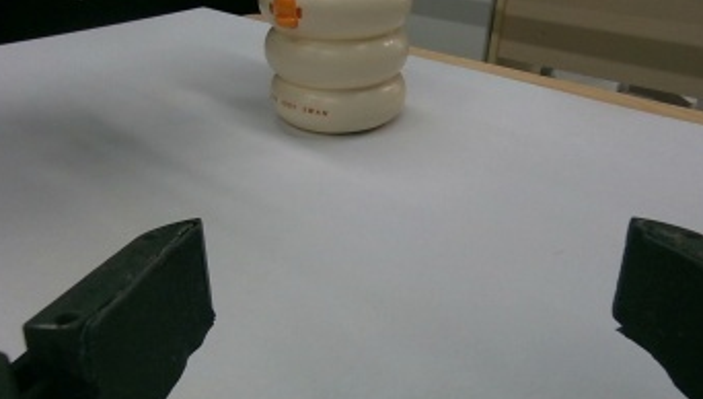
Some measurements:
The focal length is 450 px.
Figure out whether the cup near 338,54 or pixel 609,231 is nearer the camera.
(A) pixel 609,231
(B) the cup near 338,54
(A)
does pixel 389,122 sit further than 14 cm away from the lens
(A) No
(B) Yes
(B)
60 cm: is pixel 648,151 farther than that from the camera?
(A) Yes
(B) No
(B)
depth from camera for pixel 656,229
(A) 29 cm
(B) 15 cm
(C) 54 cm
(D) 8 cm
(D)
Would you say pixel 161,270 sits under 10 cm away from the camera?
(A) Yes
(B) No
(A)
Identify the one closer to the camera: pixel 42,173 or pixel 171,27.
(A) pixel 42,173
(B) pixel 171,27
(A)
